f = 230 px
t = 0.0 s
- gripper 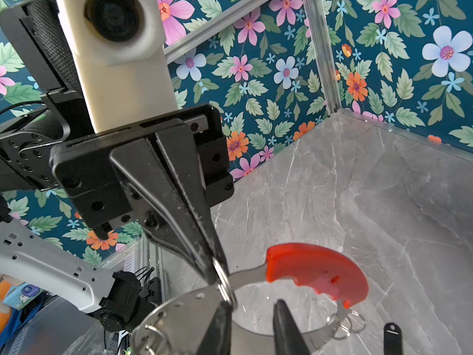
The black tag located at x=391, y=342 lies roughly 34.9 cm from the fingertips.
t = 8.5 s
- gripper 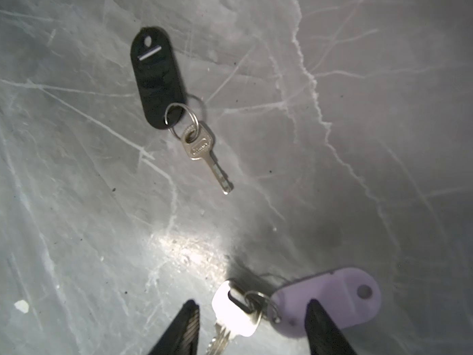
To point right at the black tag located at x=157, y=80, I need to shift 4.4 cm to the left and 7.8 cm up.
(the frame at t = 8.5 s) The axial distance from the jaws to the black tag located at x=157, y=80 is 6.0 cm.
